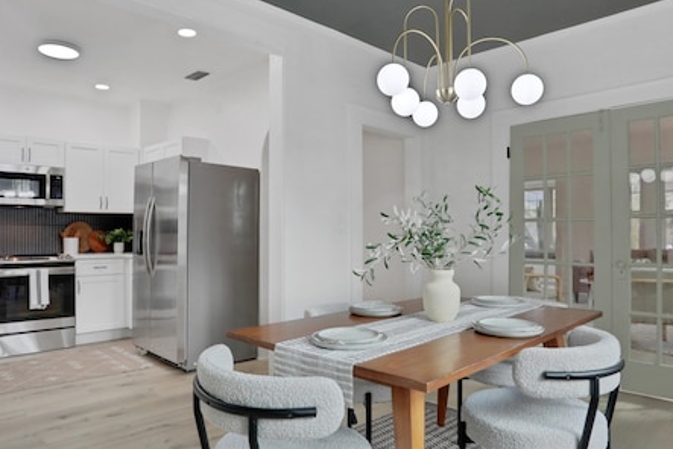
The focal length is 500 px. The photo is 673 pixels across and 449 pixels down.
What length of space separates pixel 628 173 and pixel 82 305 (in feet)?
16.3

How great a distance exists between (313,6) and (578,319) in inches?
102

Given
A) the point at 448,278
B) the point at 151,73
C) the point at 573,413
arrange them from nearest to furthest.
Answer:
1. the point at 573,413
2. the point at 448,278
3. the point at 151,73

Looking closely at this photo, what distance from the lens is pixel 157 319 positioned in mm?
4320

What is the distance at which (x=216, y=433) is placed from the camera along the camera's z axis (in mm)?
2799

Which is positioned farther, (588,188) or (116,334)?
(116,334)

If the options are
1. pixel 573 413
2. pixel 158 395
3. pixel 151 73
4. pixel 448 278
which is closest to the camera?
pixel 573 413

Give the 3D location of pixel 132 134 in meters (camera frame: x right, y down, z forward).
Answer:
(-2.46, -1.09, 5.86)

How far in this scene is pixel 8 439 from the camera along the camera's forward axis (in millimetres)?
2669

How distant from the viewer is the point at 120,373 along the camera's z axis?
3962 mm

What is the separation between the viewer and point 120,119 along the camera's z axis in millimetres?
5912

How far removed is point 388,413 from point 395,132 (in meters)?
2.48

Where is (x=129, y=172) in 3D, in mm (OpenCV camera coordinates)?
(-2377, -601, 5564)

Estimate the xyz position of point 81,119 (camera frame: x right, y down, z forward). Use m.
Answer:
(-2.96, -1.22, 5.59)

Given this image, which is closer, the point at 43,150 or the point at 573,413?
the point at 573,413

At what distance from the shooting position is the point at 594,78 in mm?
3820

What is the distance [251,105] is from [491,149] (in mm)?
2256

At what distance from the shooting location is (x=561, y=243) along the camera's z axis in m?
4.03

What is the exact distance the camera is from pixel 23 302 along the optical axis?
4522 millimetres

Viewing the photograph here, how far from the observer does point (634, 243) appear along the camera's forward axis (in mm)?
3680

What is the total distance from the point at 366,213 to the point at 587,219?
2.39 meters

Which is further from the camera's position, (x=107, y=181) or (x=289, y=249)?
(x=107, y=181)

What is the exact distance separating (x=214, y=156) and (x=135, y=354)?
2.12 metres
